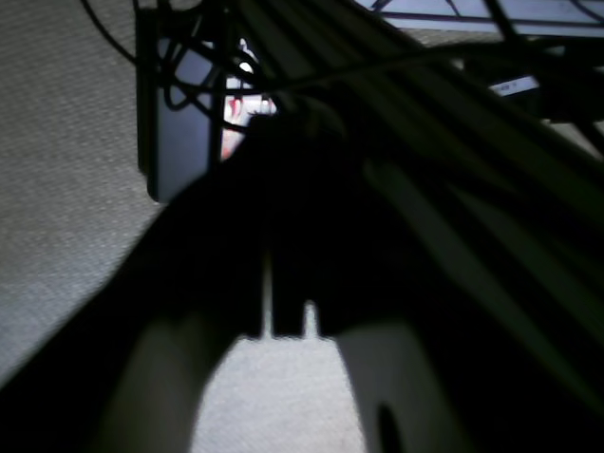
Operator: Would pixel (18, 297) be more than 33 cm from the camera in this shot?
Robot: yes
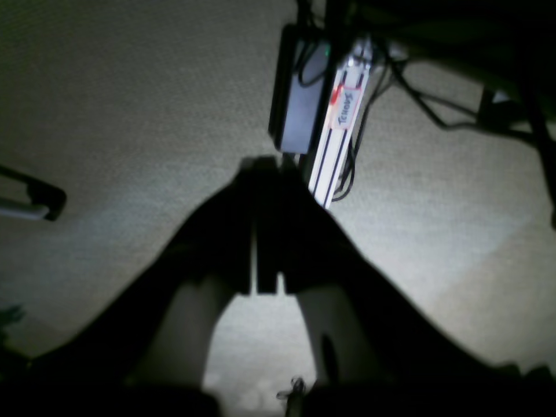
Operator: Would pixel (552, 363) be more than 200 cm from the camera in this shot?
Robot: no
